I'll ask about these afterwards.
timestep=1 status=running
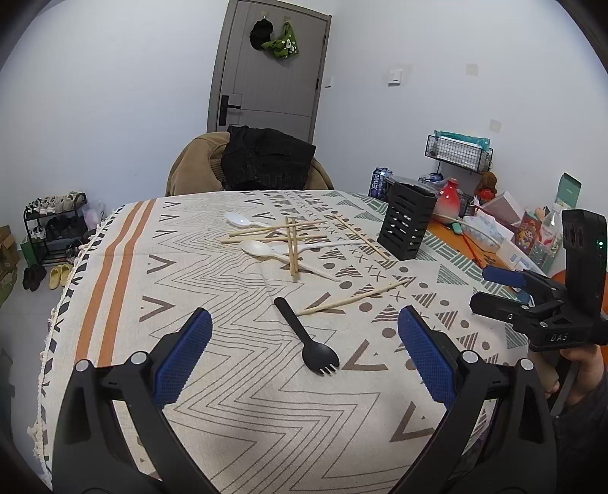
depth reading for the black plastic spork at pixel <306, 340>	21.6 centimetres
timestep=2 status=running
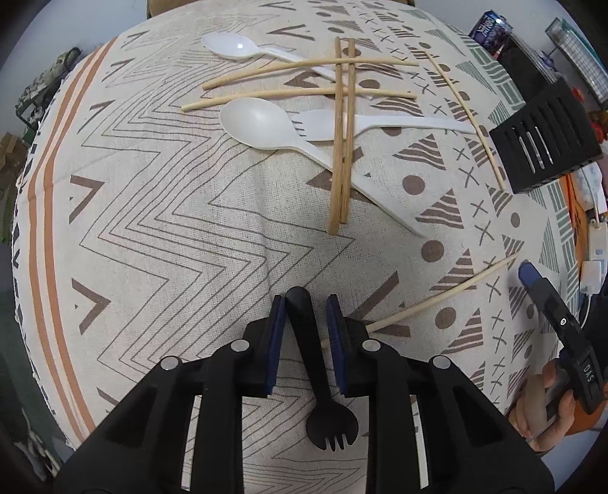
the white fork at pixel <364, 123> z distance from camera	14.7 centimetres
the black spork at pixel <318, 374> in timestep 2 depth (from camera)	11.6 centimetres
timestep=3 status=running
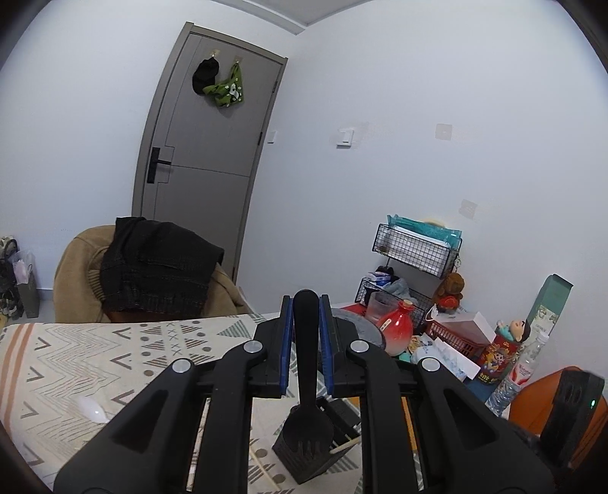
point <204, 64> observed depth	110.0 centimetres
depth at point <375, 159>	92.2 centimetres
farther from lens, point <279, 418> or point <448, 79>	Point <448, 79>
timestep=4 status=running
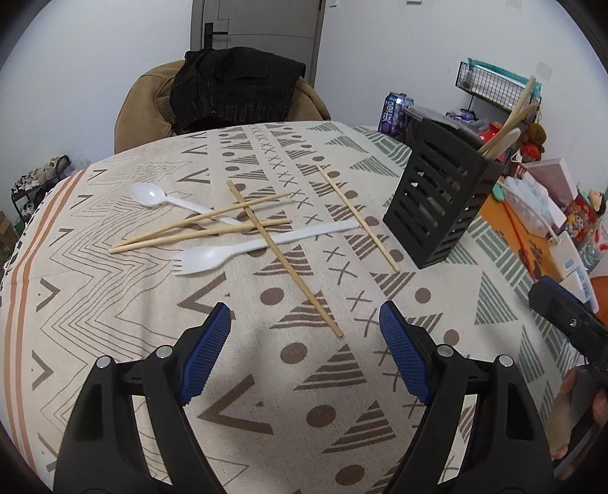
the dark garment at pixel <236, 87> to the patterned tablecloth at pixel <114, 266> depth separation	26.0 centimetres
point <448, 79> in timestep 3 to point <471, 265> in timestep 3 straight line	72.5 centimetres
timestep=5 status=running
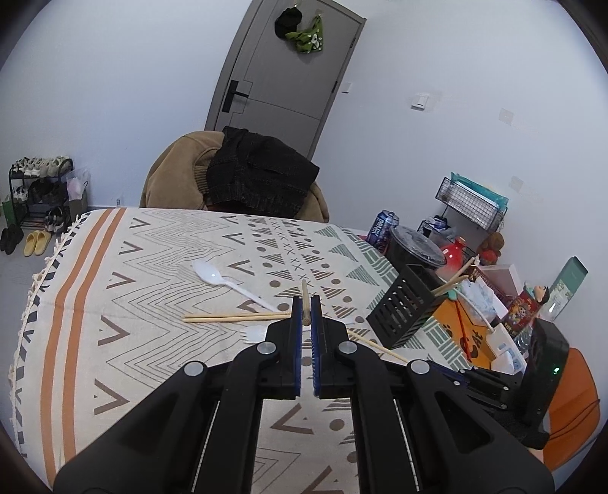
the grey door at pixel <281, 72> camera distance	132.9 centimetres
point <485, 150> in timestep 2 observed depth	16.4 centimetres
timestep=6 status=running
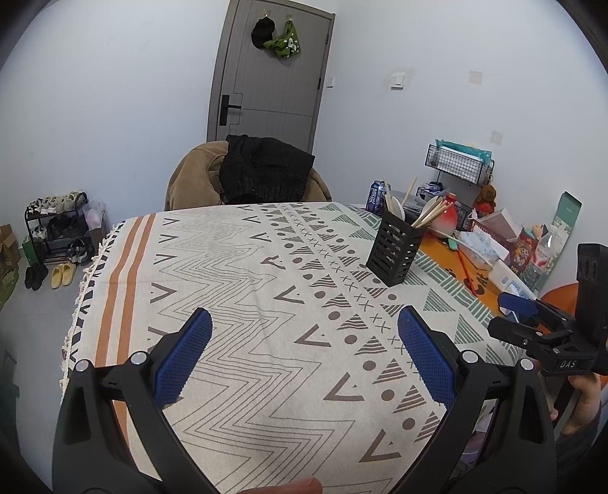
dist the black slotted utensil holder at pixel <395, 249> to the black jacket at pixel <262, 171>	48.4 centimetres
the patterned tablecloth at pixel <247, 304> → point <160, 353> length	25.6 centimetres
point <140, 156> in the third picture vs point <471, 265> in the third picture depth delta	52.6 centimetres
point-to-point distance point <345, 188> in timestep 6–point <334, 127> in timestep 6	49.5 centimetres
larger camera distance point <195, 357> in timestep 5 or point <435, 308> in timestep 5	Point <435, 308> in timestep 5
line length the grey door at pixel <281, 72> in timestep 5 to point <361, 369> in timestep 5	178.9 centimetres
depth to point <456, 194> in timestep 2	14.9 centimetres
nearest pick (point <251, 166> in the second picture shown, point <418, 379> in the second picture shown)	Point <418, 379> in the second picture shown
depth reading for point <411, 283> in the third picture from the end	19.3 centimetres
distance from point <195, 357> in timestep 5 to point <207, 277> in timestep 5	12.9 centimetres
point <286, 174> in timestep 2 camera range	13.6 centimetres
